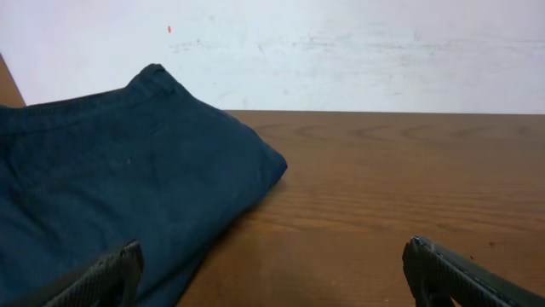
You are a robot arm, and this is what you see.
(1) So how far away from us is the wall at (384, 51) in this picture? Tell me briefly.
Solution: 54.3 cm from the camera.
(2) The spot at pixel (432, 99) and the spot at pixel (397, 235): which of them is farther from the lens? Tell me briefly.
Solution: The spot at pixel (432, 99) is more distant.
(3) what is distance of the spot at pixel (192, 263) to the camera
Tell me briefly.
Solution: The camera is 25.7 cm from the spot at pixel (192, 263).
